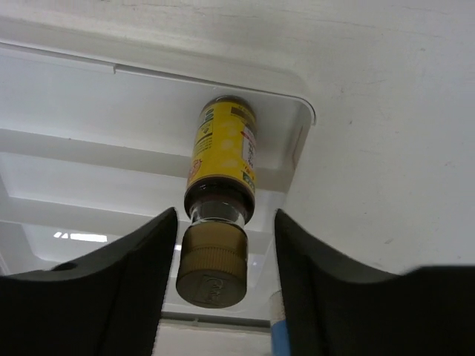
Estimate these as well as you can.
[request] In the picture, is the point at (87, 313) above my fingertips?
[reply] no
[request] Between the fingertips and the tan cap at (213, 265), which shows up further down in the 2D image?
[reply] the tan cap at (213, 265)
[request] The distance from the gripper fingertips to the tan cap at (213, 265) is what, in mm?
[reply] 46 millimetres
